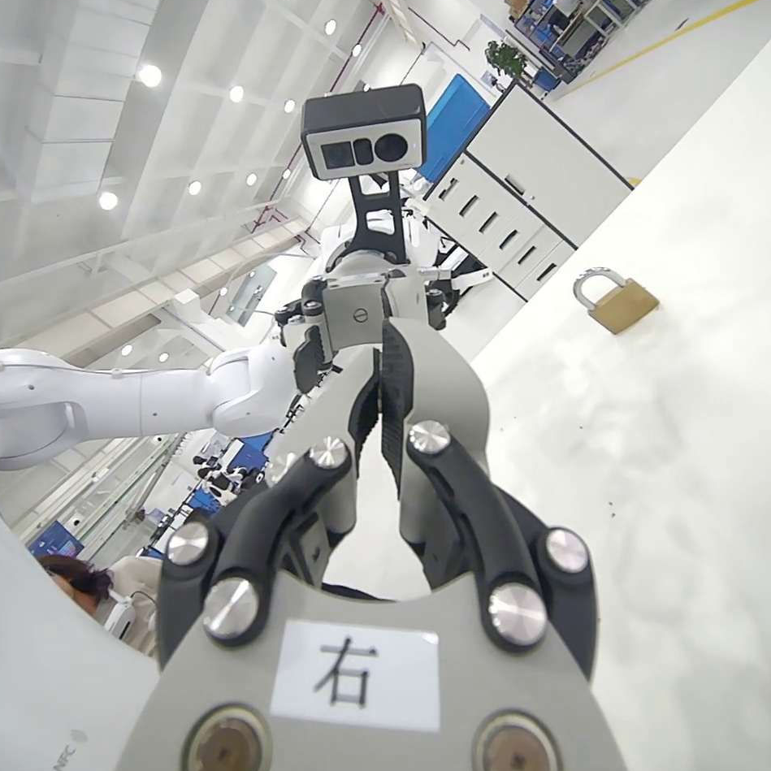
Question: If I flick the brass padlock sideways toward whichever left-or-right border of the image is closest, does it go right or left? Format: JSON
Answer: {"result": "right"}

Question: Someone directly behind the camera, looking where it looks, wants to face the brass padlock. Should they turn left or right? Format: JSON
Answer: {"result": "right"}

